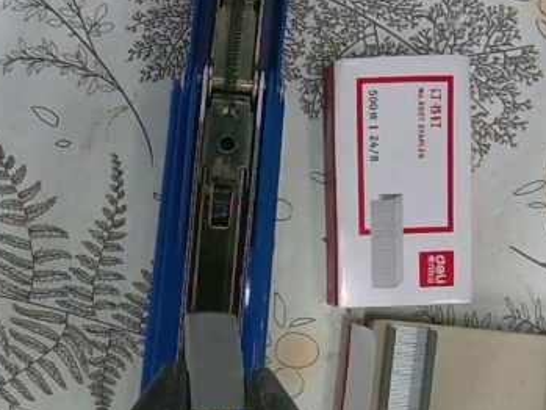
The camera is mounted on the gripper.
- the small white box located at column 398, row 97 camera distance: 7.2 in.
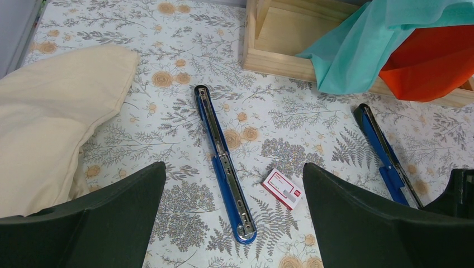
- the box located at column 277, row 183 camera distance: 16.4 in.
